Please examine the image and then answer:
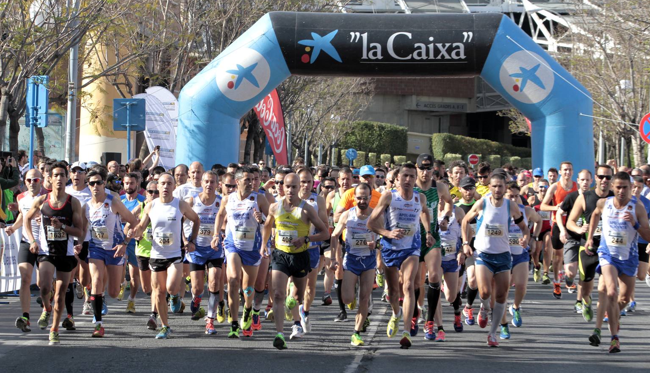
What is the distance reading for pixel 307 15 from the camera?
15.6 meters

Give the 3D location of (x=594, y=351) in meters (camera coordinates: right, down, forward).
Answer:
(2.68, 1.64, 8.17)

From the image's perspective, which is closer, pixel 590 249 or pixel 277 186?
pixel 590 249

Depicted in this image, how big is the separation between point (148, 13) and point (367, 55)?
8.48m

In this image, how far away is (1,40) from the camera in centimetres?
1570

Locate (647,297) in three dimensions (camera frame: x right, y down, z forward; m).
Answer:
(4.84, 1.66, 12.32)

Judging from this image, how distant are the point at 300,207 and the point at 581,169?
899 centimetres

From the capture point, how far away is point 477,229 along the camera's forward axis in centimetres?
862

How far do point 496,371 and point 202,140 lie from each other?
10032mm

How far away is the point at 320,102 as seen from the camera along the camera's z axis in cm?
3947

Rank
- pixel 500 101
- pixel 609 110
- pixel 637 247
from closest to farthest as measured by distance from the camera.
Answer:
pixel 637 247 < pixel 609 110 < pixel 500 101

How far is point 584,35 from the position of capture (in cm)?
2857

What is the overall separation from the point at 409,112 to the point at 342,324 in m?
55.1

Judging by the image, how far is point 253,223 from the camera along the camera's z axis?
342 inches

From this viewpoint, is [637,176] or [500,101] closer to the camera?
[637,176]

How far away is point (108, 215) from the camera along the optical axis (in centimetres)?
899

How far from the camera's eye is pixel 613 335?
8.10 m

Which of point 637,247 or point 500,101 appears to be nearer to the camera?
point 637,247

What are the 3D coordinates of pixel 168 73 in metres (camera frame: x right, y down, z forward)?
(-5.02, -3.60, 26.32)

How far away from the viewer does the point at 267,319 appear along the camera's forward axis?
985cm

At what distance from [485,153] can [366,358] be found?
5251 cm

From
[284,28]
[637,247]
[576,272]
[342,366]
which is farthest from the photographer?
[284,28]

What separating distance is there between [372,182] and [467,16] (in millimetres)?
5345
